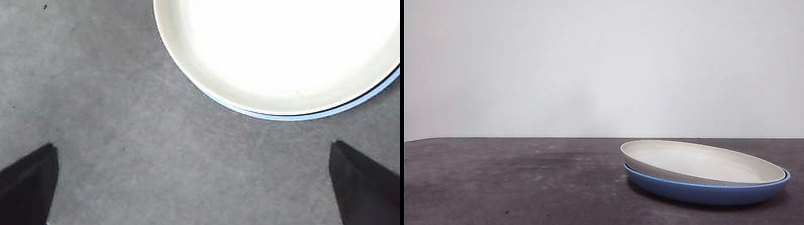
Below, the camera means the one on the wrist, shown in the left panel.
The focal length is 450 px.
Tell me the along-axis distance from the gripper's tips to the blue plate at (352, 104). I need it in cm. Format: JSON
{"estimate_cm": 17.4}
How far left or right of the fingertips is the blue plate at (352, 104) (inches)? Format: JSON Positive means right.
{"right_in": 4.3}
